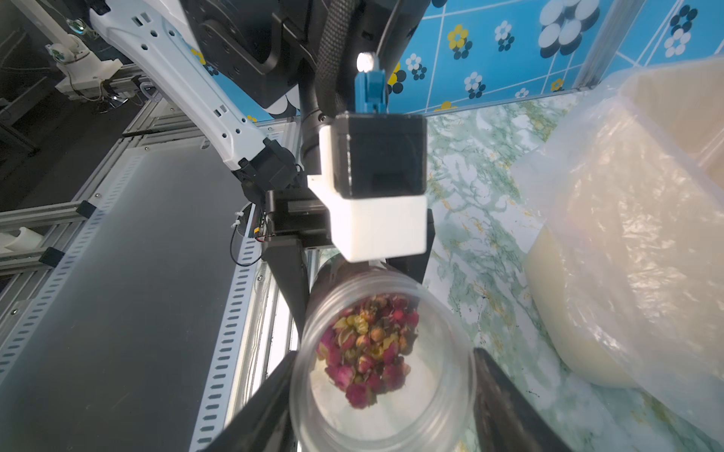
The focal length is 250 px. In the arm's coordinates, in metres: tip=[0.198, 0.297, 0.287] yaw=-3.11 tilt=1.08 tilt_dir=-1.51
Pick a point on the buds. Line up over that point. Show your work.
Buds: at (367, 351)
Spot straight below the gripper: (387, 399)
Offset right in the image ≈ -0.006 m
Offset up in the image ≈ 0.009 m
Image right, in the arm's axes = (cos(yaw), sin(yaw)) = (cos(-3.11), sin(-3.11)) = (-1.000, -0.032)
Image up, in the arm's axes = (-sin(yaw), cos(yaw)) = (0.032, -1.000)
Move = offset right × image right + offset up × image up = -0.006 × (-1.000, -0.032) + 0.009 × (0.032, -1.000) = (0.006, -0.009) m
Target = tip + move = (0.198, 0.297) + (0.006, -0.009) = (0.204, 0.288) m
Distance to move = √(0.006² + (-0.009)²) = 0.011 m
Lined up already (within 0.02 m)? 0.011 < 0.02, so yes
